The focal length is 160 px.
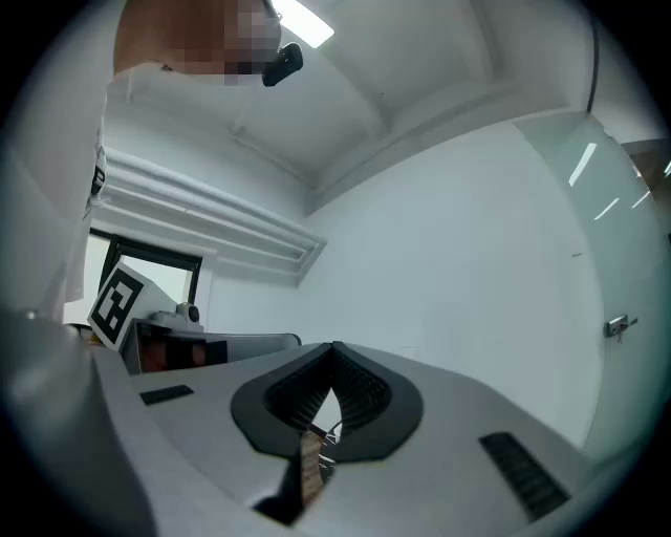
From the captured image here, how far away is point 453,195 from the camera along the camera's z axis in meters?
0.87

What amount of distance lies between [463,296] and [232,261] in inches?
72.54

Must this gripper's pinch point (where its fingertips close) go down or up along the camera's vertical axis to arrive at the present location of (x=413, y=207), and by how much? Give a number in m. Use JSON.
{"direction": "up", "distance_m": 0.494}

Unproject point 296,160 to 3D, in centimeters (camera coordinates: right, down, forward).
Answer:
(-59.5, -156.6, 205.4)

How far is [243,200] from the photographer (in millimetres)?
1045

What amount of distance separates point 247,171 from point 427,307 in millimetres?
2255

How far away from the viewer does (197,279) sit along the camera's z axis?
3.673ft

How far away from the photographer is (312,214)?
1.95 metres

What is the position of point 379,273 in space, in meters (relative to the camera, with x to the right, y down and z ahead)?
(0.316, 0.047, 1.154)

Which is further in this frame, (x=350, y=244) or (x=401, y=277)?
(x=350, y=244)

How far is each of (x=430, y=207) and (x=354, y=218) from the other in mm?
672

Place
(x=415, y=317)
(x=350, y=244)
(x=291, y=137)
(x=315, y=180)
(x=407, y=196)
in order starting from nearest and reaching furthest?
(x=415, y=317) → (x=407, y=196) → (x=350, y=244) → (x=291, y=137) → (x=315, y=180)

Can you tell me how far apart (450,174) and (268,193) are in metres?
1.87

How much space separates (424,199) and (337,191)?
48.59 inches

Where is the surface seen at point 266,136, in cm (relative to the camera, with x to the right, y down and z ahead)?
(-91.1, -170.3, 163.4)

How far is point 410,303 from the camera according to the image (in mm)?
955

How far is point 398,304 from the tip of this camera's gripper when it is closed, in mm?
1014

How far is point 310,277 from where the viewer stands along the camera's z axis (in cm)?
170.6

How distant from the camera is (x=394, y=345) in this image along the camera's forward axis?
3.141 ft

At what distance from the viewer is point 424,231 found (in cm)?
98.2

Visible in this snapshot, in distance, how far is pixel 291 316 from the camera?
170.2cm

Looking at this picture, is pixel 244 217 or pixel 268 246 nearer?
pixel 244 217

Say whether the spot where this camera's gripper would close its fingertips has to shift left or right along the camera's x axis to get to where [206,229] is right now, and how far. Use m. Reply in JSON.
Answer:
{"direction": "left", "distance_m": 1.123}

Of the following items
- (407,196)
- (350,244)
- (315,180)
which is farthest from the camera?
(315,180)

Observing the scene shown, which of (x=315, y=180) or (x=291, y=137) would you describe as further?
(x=315, y=180)

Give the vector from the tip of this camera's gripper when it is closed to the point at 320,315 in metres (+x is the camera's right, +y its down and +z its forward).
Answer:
(-0.147, 0.407, 1.363)

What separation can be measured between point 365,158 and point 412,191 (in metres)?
1.00
